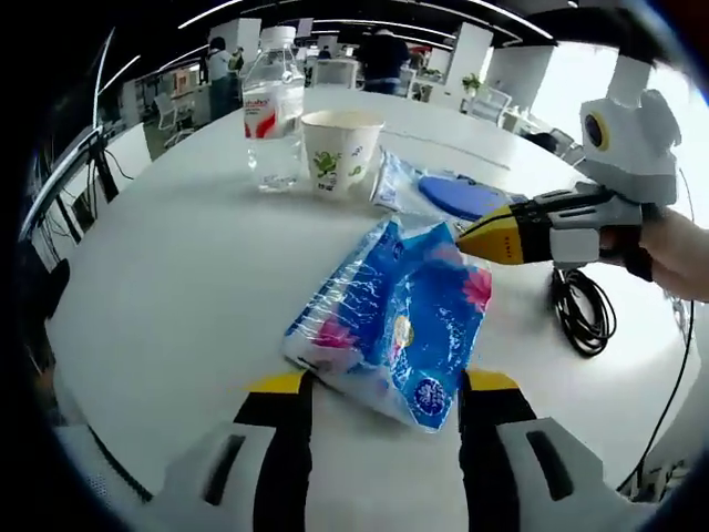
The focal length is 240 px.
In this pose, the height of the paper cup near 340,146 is 0.08 m.
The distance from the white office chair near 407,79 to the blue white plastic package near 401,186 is 2.84 m.
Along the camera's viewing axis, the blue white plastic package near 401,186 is 0.24 m out.
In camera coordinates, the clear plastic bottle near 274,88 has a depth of 0.14 m.
